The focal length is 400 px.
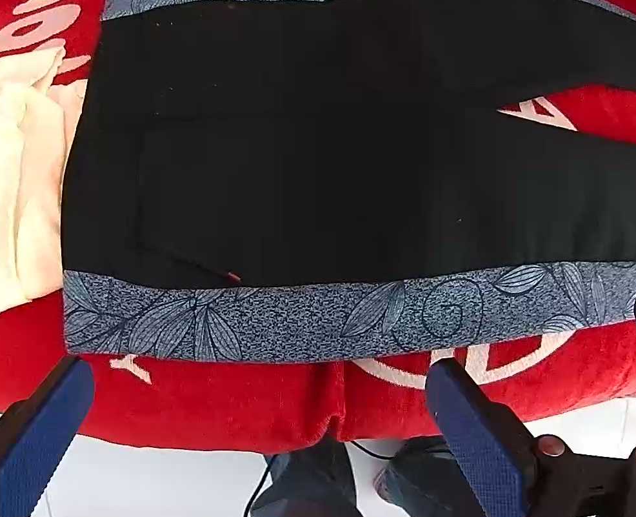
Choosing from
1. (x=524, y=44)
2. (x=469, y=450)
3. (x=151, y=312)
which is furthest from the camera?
(x=524, y=44)

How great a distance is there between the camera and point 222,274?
10.65 inches

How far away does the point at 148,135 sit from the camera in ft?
0.91

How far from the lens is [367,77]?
0.31 m

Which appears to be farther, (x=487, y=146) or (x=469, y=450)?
(x=487, y=146)

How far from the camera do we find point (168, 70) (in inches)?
11.70

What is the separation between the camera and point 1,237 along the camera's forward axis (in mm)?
258

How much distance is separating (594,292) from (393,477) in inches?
20.40

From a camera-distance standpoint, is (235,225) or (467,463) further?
(235,225)

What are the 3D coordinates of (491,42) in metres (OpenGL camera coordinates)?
(0.178, 0.204, -0.324)

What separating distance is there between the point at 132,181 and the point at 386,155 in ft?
0.62

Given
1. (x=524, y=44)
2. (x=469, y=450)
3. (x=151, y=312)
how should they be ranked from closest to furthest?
(x=469, y=450)
(x=151, y=312)
(x=524, y=44)

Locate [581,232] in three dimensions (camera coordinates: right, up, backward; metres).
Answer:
(0.225, 0.019, -0.285)

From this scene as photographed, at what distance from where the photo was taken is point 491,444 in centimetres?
7.6

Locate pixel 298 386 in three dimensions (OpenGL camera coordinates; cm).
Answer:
(-1.3, -9.9, -29.8)

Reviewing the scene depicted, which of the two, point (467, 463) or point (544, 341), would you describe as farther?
point (544, 341)

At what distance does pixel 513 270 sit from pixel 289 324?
172 mm

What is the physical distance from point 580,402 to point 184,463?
706 millimetres

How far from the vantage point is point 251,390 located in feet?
0.96

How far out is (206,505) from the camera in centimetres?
69.7

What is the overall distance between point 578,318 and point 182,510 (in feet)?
2.64

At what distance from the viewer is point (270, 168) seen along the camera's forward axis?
0.28 m

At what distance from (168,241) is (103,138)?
0.11 meters
